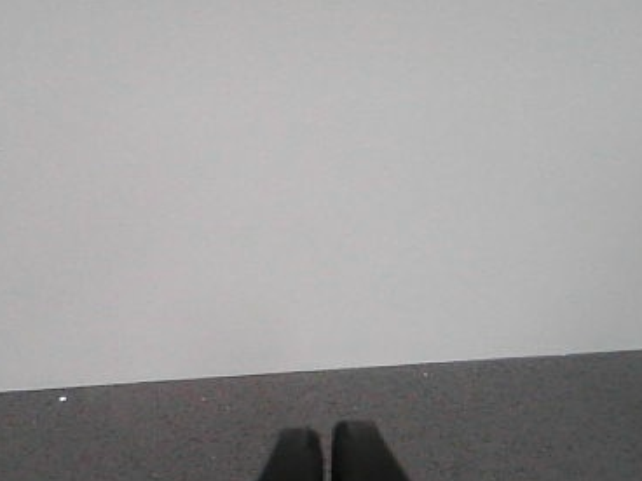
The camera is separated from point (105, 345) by 27.5 inches.
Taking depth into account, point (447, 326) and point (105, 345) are 11.1 inches apart.
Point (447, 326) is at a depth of 28.4 inches.
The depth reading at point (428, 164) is 26.4 inches.
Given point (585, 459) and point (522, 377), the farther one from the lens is point (522, 377).
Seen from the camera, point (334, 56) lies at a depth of 25.1 inches.
